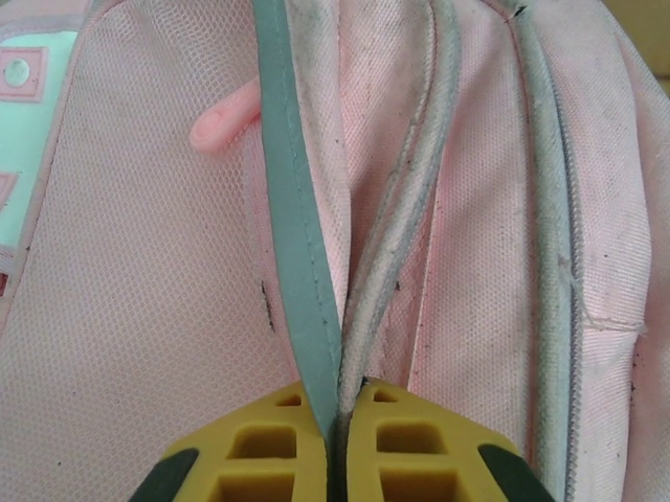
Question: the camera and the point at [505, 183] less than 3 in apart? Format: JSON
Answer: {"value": false}

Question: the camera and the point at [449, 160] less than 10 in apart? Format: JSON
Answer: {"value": true}

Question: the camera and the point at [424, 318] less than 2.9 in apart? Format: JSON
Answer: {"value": false}

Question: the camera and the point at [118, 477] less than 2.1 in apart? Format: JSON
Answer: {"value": false}

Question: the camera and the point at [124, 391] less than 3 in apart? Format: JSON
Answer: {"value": false}

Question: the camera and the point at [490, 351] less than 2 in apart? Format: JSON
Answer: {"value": false}

